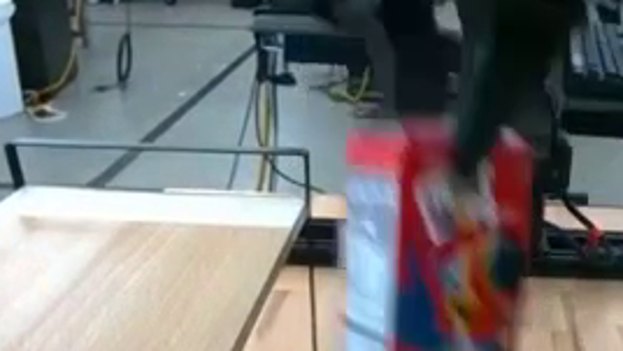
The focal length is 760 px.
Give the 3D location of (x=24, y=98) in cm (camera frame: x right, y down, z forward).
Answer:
(-144.7, -37.3, 420.1)

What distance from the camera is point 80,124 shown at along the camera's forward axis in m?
3.909

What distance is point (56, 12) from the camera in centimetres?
435.6

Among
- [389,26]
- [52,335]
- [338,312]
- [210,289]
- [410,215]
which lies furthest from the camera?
[338,312]

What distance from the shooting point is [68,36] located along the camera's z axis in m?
4.488

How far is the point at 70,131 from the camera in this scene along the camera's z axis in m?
3.838

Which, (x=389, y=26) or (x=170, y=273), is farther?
(x=170, y=273)

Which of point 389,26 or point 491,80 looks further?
point 389,26

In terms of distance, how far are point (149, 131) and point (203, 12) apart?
2570 millimetres

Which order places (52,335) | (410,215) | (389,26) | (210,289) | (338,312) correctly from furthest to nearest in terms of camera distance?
(338,312) > (210,289) > (52,335) > (389,26) > (410,215)

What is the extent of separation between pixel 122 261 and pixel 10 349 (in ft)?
0.297

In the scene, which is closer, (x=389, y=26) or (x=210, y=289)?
(x=389, y=26)

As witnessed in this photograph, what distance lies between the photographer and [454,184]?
0.300 metres

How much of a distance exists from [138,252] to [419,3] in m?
0.215

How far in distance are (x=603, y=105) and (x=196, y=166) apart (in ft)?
8.484

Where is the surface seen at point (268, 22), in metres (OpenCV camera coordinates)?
(-0.057, -0.221, 1.166)

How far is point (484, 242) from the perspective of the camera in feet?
1.018

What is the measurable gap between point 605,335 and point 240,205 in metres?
0.323

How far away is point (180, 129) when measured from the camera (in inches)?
150.37

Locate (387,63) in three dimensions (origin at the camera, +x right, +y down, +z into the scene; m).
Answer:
(0.034, -0.048, 0.334)

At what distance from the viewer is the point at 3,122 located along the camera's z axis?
4015 mm

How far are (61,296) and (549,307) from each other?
1.362 ft

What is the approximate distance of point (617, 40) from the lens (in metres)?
1.267
